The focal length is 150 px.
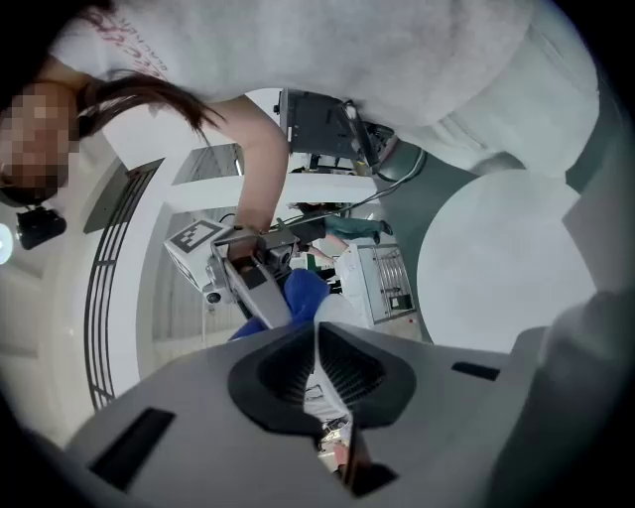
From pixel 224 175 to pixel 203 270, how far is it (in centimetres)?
419.4

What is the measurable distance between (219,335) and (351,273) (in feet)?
8.544

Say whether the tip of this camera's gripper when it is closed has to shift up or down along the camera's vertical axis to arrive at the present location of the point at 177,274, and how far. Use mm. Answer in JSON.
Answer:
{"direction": "down", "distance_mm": 256}

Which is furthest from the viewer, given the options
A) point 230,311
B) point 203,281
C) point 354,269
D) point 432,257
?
point 230,311

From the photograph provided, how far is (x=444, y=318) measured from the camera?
1.062 ft

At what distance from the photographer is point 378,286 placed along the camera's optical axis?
4.047 ft

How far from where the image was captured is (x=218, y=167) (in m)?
2.857

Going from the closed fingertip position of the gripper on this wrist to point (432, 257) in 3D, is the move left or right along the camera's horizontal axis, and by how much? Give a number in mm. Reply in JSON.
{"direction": "right", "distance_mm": 332}

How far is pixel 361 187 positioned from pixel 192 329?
3.043m

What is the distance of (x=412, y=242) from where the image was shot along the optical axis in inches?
49.95

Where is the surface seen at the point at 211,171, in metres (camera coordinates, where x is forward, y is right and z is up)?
(2.545, -2.179, 1.691)

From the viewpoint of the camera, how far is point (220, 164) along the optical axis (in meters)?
2.876

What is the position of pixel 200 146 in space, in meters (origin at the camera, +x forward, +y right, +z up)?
(1.513, -1.595, 1.466)

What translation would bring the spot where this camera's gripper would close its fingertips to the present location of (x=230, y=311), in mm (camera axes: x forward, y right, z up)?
(3223, -2152, -1447)

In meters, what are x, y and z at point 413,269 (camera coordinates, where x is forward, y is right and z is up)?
(1.278, 0.929, -0.170)

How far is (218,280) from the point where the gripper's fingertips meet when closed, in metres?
0.149

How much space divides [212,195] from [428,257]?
175.9cm

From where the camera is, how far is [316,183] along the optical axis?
58.17 inches

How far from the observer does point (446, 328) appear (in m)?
0.313

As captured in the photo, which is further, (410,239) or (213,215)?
(213,215)

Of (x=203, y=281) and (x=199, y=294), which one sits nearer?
(x=203, y=281)

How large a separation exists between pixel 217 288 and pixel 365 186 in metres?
1.778

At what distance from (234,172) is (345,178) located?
147.39 inches

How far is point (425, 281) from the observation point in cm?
40.4

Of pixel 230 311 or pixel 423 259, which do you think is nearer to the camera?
pixel 423 259

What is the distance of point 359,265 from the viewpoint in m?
1.224

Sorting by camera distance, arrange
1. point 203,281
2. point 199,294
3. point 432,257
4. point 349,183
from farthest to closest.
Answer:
point 199,294, point 349,183, point 432,257, point 203,281
